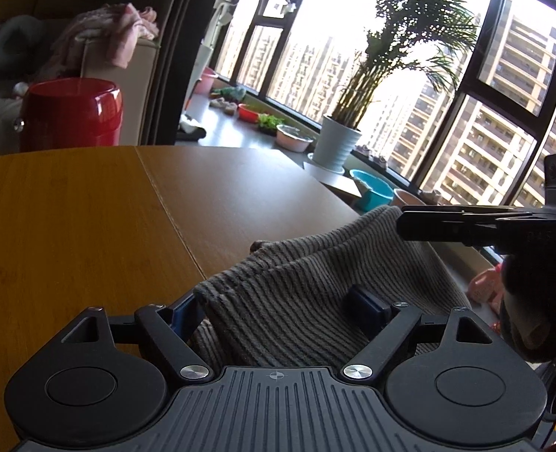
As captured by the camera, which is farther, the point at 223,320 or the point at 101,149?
the point at 101,149

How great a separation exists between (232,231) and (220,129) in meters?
2.193

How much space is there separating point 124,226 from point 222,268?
95 mm

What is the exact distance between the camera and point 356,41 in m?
2.026

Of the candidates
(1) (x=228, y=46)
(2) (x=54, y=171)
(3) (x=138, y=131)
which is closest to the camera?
(2) (x=54, y=171)

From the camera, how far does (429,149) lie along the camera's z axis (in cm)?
180.0

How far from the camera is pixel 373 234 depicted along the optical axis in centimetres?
17.9

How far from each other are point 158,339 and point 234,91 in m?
3.424

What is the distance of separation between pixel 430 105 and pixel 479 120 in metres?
0.394

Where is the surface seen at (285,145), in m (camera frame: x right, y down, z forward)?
(0.063, -0.689, 2.313)

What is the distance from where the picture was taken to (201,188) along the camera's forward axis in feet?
1.021

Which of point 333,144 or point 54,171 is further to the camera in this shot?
point 333,144

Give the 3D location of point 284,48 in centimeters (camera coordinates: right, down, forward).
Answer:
(7.2, -195.7, 260.9)

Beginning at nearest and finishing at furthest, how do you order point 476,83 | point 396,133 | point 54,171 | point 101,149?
point 54,171
point 101,149
point 476,83
point 396,133

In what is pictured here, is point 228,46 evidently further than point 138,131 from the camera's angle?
Yes

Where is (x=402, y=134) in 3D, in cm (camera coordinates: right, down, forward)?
(98.1, -71.4, 193.9)

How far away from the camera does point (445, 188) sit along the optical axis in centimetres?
179.2

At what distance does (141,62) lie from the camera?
0.654m

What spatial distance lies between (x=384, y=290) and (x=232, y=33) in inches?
162.53

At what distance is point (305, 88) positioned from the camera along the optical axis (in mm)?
2558

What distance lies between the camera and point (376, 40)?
1.638 meters

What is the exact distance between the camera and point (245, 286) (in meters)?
0.136

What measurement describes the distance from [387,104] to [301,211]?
2061mm
